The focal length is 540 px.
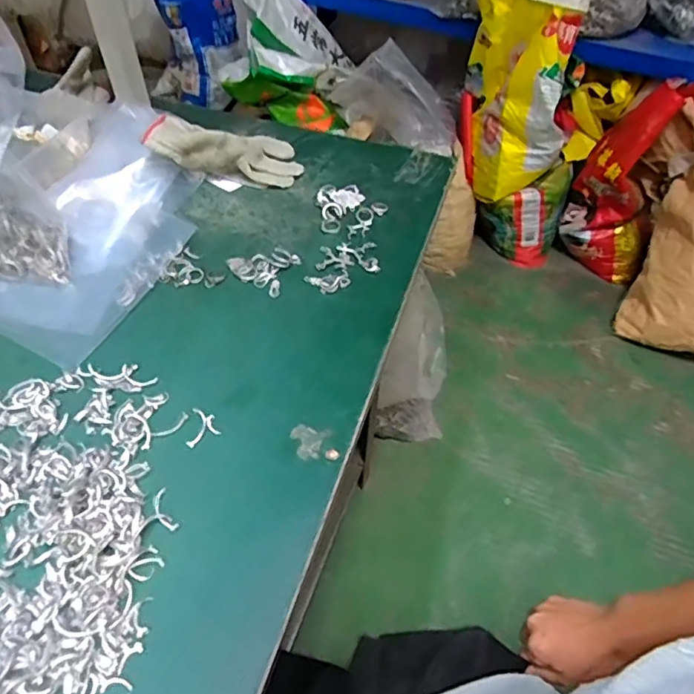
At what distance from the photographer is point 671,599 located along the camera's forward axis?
446 millimetres

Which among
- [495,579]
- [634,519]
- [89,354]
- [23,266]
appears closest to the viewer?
[89,354]

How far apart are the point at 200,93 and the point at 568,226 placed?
1.491m

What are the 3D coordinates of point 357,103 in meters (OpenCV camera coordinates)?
(0.034, -0.765, 1.659)

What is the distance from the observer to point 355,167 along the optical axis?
72.5cm

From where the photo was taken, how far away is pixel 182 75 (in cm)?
209.7

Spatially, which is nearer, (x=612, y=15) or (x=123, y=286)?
(x=123, y=286)

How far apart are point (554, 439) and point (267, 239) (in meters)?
0.942

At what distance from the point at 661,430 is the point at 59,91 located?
1404 mm

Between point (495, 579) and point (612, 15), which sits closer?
point (495, 579)

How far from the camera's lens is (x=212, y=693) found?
374 millimetres

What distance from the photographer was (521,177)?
149.9cm

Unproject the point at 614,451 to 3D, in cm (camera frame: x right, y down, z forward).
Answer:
(63.7, 24.8, 127.3)

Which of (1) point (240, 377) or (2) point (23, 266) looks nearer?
(1) point (240, 377)

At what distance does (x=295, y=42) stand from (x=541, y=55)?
2.473ft

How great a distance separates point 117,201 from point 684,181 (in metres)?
1.421

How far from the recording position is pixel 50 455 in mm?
468

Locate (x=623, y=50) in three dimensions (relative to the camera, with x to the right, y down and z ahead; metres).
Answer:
(0.781, -0.835, 1.436)

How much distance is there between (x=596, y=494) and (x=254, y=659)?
1.033 m

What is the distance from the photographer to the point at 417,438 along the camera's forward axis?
1264mm

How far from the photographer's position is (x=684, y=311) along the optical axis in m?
1.342

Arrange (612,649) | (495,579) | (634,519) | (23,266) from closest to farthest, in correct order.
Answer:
(612,649), (23,266), (495,579), (634,519)

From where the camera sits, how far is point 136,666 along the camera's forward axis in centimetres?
38.0
